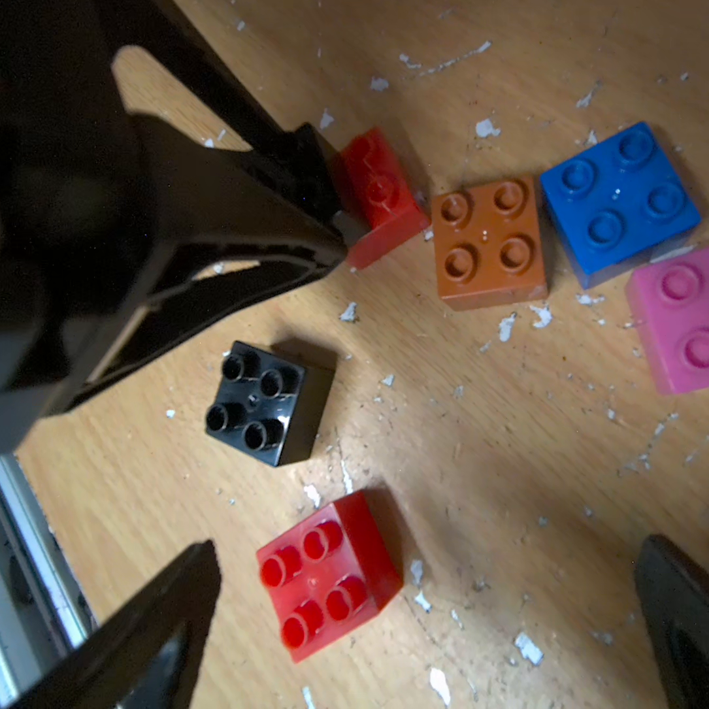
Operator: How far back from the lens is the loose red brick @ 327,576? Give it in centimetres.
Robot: 12.7
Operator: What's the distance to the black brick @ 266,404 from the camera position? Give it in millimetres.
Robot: 144
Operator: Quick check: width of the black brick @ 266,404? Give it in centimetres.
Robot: 3.6
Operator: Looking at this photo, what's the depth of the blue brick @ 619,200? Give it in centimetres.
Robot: 12.0
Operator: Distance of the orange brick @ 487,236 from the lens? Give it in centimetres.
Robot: 12.9
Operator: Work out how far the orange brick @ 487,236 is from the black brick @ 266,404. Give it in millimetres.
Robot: 87
